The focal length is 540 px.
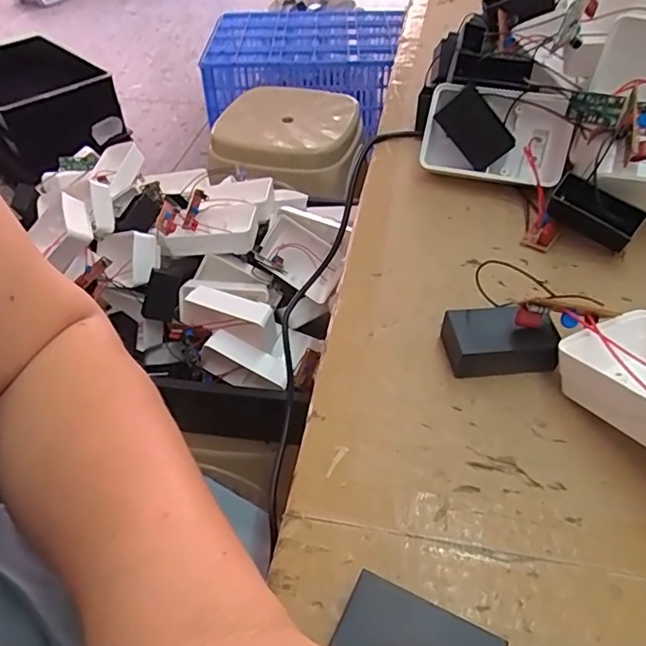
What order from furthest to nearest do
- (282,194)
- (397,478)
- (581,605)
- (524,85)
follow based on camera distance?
(282,194)
(524,85)
(397,478)
(581,605)

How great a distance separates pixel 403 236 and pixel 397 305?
0.06 m

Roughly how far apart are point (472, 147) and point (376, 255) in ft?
0.36

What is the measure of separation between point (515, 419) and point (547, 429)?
0.044ft

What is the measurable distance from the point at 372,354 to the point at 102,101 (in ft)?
5.49

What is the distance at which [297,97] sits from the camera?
3.831 ft

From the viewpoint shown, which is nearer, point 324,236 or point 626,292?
point 626,292

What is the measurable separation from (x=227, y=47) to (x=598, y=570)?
183.5 cm

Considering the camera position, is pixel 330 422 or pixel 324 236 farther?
pixel 324 236

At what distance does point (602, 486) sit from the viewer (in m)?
0.21

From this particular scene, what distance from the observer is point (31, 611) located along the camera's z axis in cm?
27.8

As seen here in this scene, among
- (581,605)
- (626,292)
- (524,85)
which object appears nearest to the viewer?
(581,605)

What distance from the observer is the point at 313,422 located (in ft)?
0.79

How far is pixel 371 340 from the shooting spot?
0.27 metres

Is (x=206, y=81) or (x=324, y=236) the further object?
(x=206, y=81)

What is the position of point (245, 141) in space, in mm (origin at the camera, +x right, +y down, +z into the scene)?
(-150, -351, 1042)

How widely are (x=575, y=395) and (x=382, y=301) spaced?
10.4 cm

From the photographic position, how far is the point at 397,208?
35.5 centimetres

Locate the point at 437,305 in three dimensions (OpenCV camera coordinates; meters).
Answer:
(0.061, -0.009, 0.291)

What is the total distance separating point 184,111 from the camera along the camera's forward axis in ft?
7.22

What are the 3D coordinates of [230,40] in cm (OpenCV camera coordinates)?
(-29.6, -90.3, 172.6)

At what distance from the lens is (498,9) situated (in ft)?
1.28

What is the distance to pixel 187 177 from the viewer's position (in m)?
0.74
